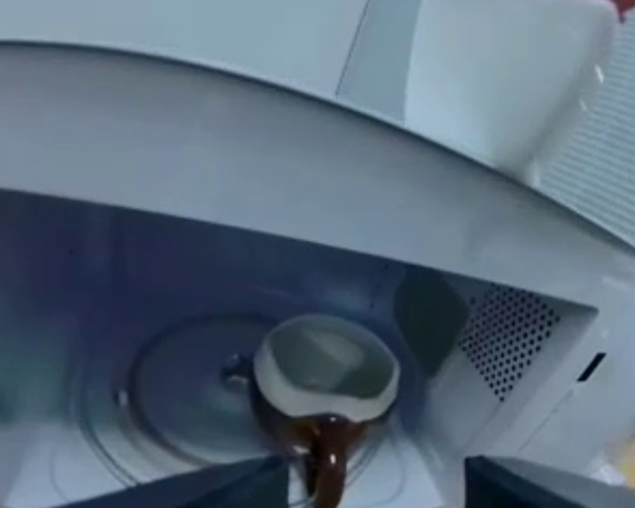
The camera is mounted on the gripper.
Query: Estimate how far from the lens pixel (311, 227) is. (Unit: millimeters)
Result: It's roughly 77 mm from the lens.
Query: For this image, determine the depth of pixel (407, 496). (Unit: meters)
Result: I'd estimate 0.183 m.
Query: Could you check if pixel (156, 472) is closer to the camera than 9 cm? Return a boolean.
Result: false
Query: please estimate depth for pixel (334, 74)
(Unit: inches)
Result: It's 65.8 in away.
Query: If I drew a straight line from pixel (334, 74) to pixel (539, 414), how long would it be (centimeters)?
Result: About 186.0 cm apart.
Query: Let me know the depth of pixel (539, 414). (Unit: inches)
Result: Estimated at 5.5 in.
